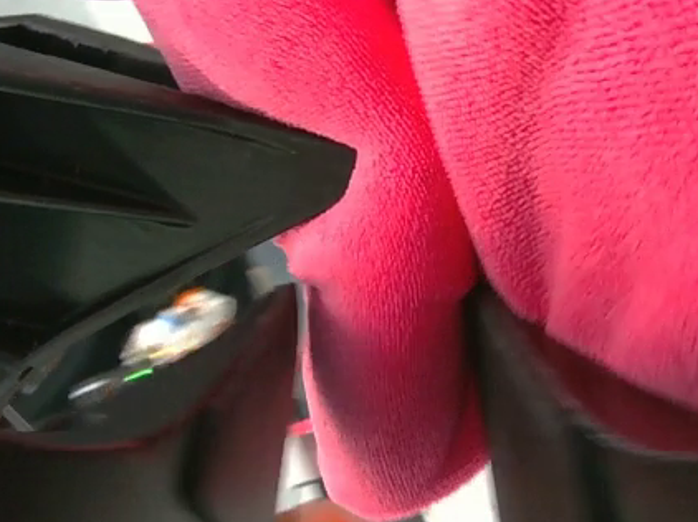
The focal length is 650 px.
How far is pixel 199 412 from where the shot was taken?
8.0cm

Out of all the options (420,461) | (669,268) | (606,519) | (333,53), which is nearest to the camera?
(606,519)

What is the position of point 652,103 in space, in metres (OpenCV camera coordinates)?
(0.038, -0.020, 0.077)

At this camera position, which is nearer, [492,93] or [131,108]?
[492,93]

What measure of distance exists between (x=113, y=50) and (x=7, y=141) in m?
0.04

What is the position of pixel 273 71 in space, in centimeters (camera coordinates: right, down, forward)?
(-1.3, -3.3, 11.4)

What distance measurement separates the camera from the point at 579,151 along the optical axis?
8.9 cm

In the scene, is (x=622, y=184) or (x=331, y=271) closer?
(x=622, y=184)

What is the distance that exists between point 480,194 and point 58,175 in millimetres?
81

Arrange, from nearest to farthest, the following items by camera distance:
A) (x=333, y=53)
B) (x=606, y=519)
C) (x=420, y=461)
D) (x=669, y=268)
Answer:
1. (x=606, y=519)
2. (x=669, y=268)
3. (x=333, y=53)
4. (x=420, y=461)

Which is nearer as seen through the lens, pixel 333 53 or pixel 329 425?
pixel 333 53

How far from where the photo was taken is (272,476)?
0.12 meters

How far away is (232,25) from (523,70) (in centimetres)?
5.2

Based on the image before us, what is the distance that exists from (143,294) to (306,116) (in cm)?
5.2

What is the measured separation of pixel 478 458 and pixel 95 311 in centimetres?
8.7

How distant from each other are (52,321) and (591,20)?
0.397ft

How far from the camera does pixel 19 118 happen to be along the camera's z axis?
124 mm

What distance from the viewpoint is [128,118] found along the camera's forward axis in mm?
123

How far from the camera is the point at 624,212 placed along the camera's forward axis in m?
0.09

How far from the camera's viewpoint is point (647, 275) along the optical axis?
0.280 feet

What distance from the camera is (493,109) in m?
0.10

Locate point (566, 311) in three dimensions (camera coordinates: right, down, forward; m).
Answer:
(0.034, 0.008, 0.101)

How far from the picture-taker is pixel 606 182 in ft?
0.29
